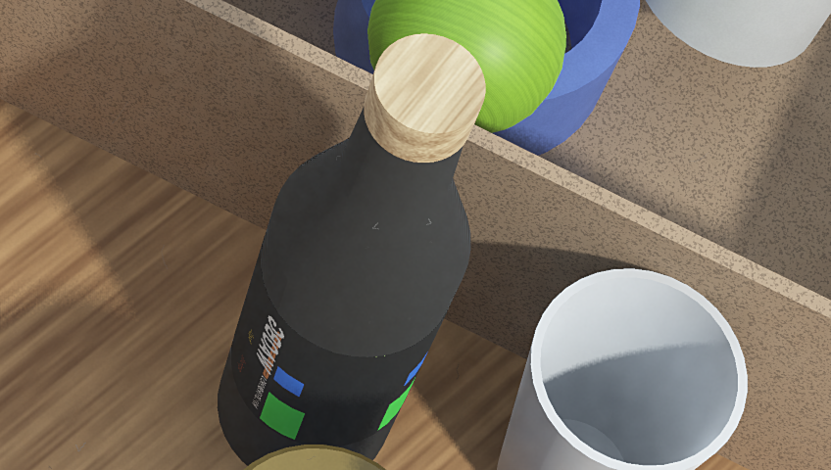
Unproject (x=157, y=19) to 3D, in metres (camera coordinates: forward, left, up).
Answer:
(0.844, 0.082, 0.069)

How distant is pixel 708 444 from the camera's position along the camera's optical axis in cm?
82.3

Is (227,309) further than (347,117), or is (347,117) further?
(227,309)

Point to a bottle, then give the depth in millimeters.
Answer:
(358, 264), 754 millimeters

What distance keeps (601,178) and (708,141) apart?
1.80 inches

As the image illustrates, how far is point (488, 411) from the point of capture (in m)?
0.918

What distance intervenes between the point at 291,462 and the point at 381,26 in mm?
166

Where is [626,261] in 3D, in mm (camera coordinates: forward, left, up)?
(844, -67, -9)

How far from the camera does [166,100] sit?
2.904ft

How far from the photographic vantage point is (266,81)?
2.780 ft

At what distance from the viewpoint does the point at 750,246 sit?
0.961 metres

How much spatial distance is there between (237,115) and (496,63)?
8.8 centimetres

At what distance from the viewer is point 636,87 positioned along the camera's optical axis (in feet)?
3.220

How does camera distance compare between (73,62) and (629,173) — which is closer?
(73,62)

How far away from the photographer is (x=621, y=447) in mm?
913

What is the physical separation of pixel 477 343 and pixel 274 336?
13.9 centimetres

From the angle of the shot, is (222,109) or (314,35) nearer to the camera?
(222,109)

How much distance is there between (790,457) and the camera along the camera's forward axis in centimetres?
90.6
